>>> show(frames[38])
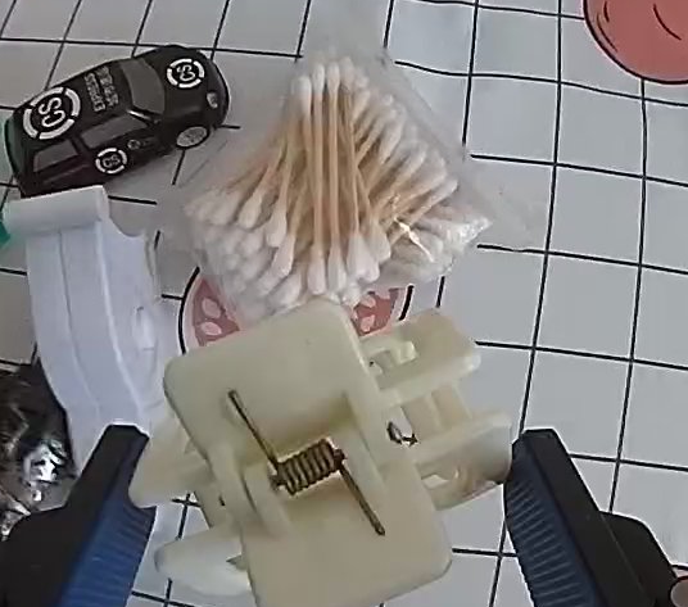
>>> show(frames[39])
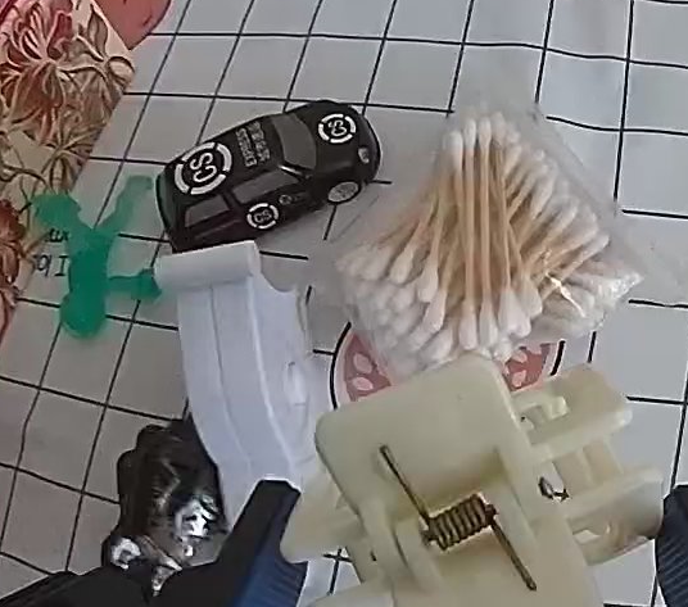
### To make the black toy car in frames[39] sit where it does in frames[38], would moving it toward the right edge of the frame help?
no

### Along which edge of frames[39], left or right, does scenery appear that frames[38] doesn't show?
left

